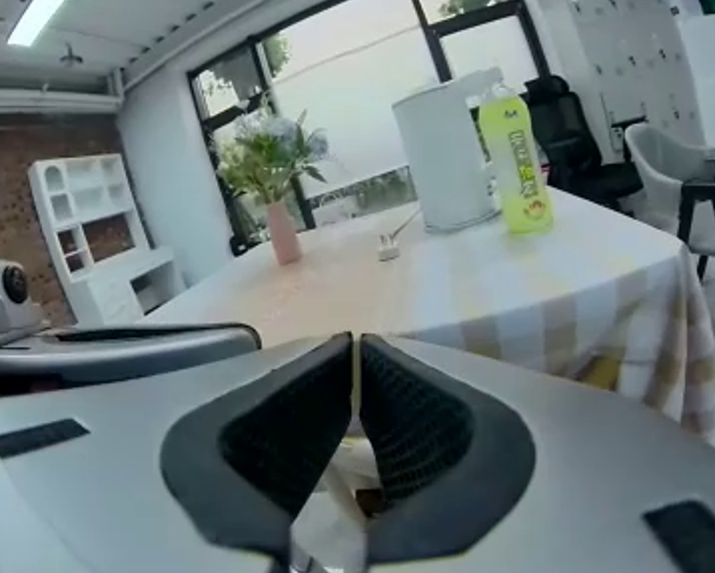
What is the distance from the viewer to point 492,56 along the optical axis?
1.93 meters

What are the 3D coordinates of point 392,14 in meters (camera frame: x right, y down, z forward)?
(0.324, -2.383, 1.942)

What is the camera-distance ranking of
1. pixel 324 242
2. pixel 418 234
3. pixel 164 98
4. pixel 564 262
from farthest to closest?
pixel 164 98 > pixel 324 242 > pixel 418 234 > pixel 564 262

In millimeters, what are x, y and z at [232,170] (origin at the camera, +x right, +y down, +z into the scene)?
(-258, -225, 552)

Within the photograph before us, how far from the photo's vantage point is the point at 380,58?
2.16m

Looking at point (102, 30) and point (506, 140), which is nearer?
point (506, 140)

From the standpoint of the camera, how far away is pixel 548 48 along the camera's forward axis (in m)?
1.68

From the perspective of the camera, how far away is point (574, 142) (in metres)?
1.45

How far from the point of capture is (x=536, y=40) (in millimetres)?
1733

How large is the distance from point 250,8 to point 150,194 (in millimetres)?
2347

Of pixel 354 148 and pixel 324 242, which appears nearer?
pixel 324 242

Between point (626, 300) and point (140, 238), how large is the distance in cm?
390.7

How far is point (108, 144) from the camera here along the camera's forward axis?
8.773 feet

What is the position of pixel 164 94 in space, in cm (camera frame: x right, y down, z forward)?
(-214.1, -192.7, 245.3)

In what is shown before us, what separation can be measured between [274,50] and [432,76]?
161.8cm

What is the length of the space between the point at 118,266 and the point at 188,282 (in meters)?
0.88

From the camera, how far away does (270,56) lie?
91.78 inches

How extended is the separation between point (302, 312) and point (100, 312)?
8.964ft

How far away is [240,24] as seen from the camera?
6.587ft

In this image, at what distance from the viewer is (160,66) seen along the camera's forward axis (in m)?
2.31

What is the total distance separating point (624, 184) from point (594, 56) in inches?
35.51

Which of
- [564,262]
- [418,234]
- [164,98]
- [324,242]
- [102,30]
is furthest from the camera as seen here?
[164,98]
